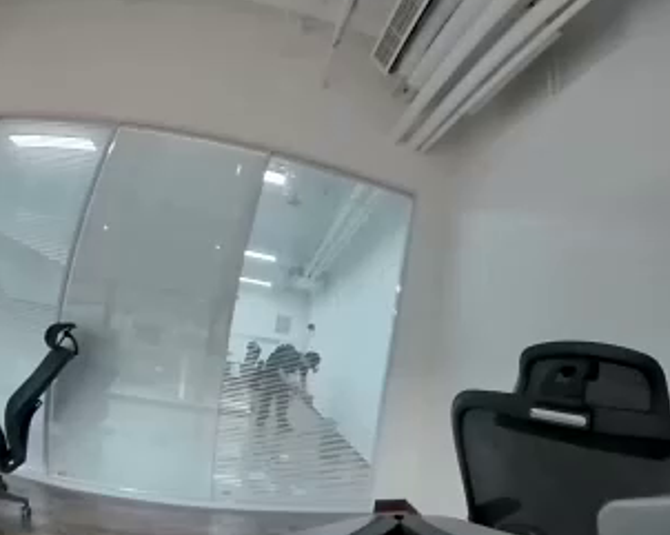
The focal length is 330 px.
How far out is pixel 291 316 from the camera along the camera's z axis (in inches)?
85.71

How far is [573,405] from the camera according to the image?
40.8 cm

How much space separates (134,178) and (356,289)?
1.673 m

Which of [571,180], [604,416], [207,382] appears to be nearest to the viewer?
[604,416]

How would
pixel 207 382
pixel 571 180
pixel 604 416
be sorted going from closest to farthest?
pixel 604 416, pixel 571 180, pixel 207 382

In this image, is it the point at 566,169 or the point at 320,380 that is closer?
the point at 566,169

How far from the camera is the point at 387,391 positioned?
2.151m

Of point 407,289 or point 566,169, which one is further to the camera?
point 407,289

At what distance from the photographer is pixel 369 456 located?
2.038m

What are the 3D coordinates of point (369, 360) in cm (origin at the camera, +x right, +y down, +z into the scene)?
(22.7, 62.9, 220.8)

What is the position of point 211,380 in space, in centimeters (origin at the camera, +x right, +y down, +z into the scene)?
(-78.5, 67.1, 198.0)

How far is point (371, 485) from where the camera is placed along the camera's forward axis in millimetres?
1975

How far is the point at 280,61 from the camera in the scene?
2584 mm

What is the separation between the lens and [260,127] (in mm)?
2424

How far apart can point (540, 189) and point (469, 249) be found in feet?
2.096

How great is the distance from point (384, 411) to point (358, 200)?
1.511m

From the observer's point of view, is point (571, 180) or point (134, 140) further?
point (134, 140)

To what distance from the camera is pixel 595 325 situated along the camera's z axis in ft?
3.538

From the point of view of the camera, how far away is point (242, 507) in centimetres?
180.4

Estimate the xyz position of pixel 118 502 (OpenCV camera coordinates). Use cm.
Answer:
(-140.3, 133.1, 158.9)

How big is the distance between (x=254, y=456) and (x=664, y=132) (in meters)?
2.709

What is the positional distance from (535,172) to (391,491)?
2.274 m

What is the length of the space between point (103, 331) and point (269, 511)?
156.3 cm
